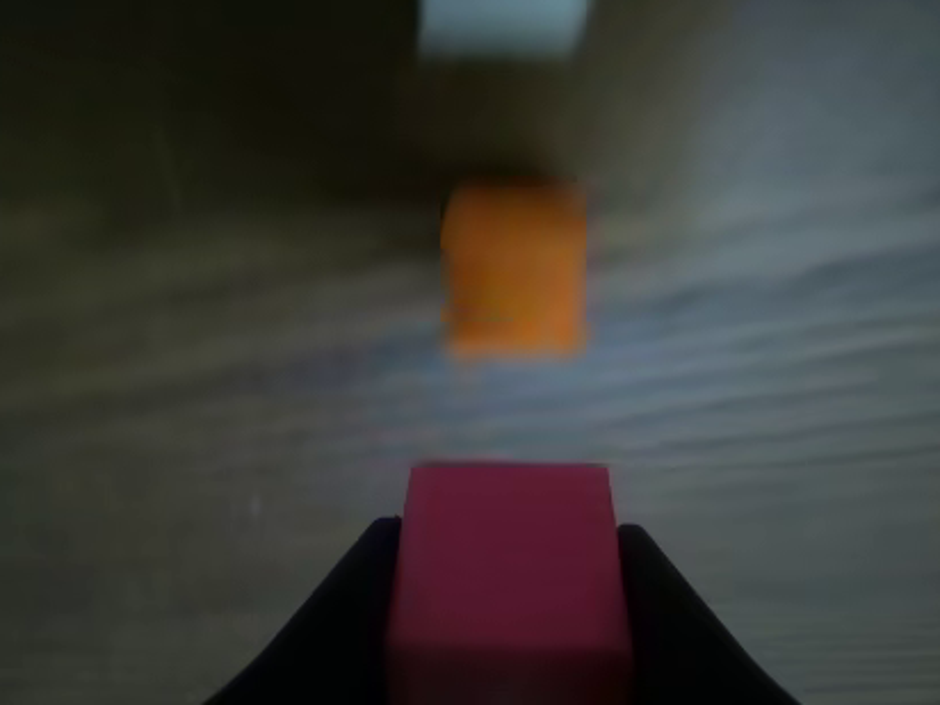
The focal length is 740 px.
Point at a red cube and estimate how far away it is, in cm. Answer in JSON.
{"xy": [509, 628], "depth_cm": 7.7}
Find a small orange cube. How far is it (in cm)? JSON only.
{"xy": [516, 245], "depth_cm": 13.2}
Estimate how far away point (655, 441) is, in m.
0.178
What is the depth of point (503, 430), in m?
0.177
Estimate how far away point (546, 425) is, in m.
0.176
